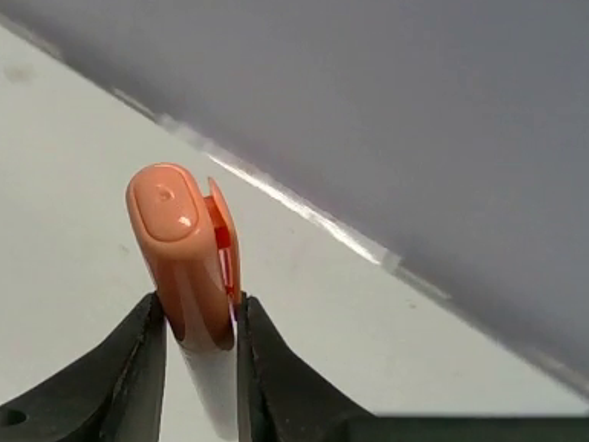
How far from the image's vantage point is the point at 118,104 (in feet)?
2.231

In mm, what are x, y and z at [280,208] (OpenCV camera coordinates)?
(-17, -13, 666)

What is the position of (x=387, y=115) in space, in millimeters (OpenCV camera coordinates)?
(88, -101, 592)

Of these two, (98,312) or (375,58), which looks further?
(375,58)

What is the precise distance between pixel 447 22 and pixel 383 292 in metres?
0.272

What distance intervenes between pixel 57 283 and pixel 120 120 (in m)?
0.230

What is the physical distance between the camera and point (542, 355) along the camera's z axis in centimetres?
67.8

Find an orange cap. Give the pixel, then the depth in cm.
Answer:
(182,242), 10.7 cm

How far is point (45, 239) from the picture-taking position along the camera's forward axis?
0.533 m

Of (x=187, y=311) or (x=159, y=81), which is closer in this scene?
(x=187, y=311)

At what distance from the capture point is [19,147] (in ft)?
1.931

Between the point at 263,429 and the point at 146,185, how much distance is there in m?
0.055

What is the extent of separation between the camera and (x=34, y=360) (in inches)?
18.09

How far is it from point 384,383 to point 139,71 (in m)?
0.436

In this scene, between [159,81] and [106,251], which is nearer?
[106,251]

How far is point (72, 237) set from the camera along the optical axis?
1.786 feet

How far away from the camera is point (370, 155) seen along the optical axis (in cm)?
62.7

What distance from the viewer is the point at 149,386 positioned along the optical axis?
4.05 inches
